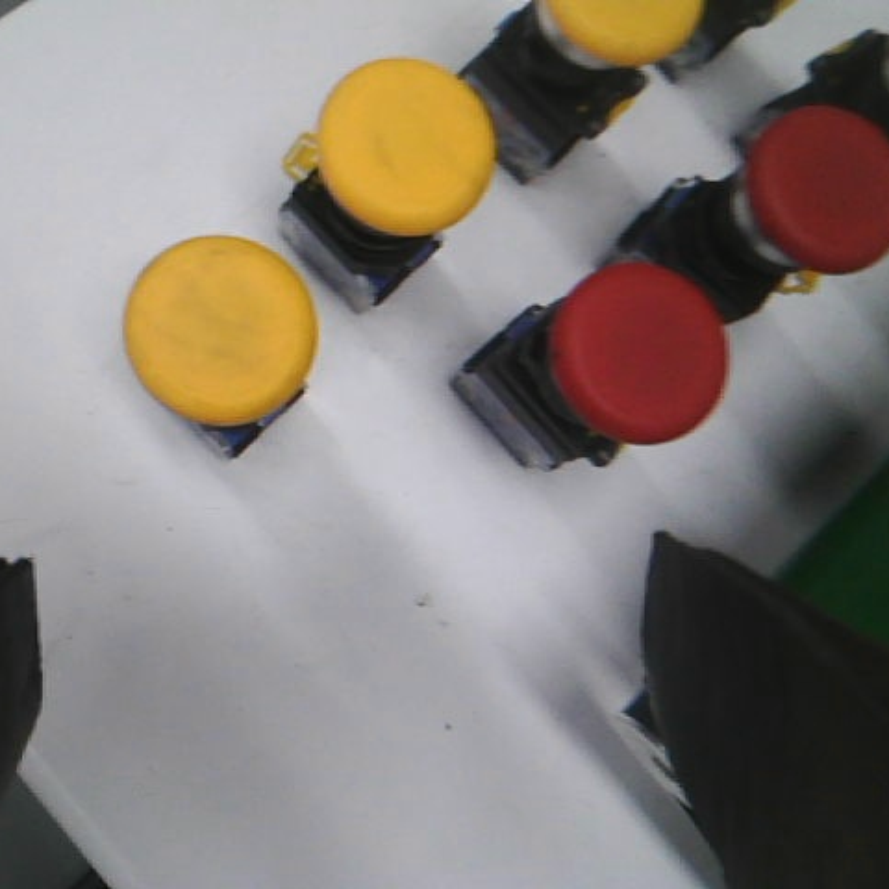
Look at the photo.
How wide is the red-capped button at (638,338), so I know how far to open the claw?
3.7 centimetres.
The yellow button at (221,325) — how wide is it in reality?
3.8 centimetres.
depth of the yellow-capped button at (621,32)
19.9 centimetres.
